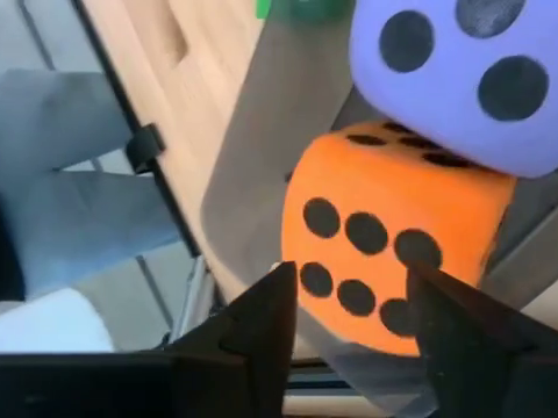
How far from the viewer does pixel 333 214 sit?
5.56 inches

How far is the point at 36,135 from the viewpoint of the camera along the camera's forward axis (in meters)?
0.701

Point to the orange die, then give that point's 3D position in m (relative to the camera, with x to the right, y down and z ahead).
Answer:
(394, 237), at (0.040, 0.010, 0.127)

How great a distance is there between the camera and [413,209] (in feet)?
0.396

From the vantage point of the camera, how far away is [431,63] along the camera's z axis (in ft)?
0.337

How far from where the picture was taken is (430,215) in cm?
11.8

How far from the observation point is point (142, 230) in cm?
89.2

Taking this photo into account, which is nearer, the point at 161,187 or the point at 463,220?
the point at 463,220

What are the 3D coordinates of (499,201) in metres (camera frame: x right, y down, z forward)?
(0.070, -0.002, 0.112)

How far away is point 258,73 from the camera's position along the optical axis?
0.241 meters

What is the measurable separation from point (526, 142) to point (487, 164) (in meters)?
0.012

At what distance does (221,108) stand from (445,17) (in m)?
0.196

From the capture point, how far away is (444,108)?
104mm

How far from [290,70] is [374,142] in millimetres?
108

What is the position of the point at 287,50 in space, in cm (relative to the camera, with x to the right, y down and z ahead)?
(0.6, -9.3, 22.1)

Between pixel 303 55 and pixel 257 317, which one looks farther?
pixel 303 55

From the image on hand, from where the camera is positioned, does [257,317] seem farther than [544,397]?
Yes

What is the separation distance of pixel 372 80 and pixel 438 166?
3.6 centimetres
